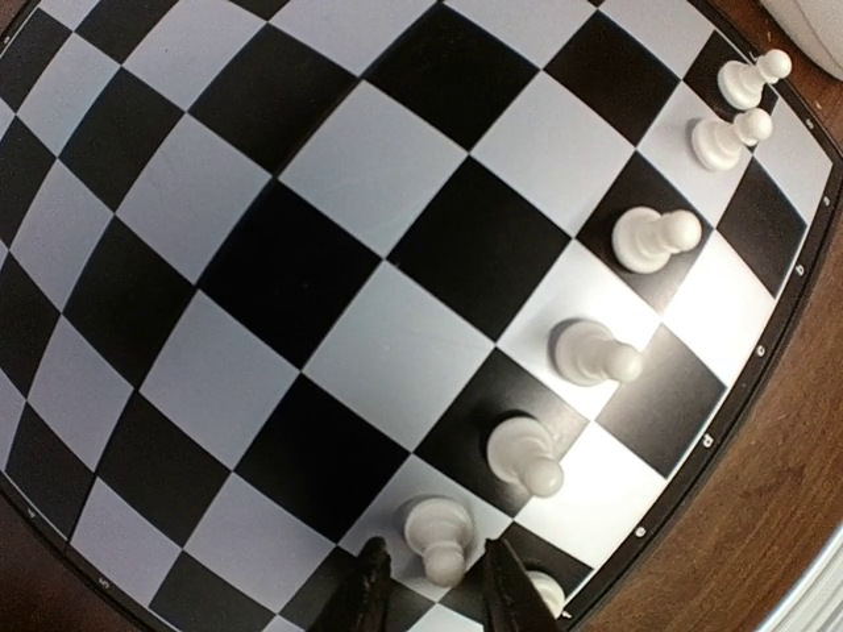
* **sideways and up-down TCP shift to the white pawn located at (648, 237):** 1.9 inches to the right, then 2.7 inches up
* **the white pawn located at (648, 237) ahead of fingertips along the approach axis:** 1.1 inches
* **TCP correction for the chequered black-and-white board located at (306, 227):** 1.2 inches to the left, then 2.7 inches up
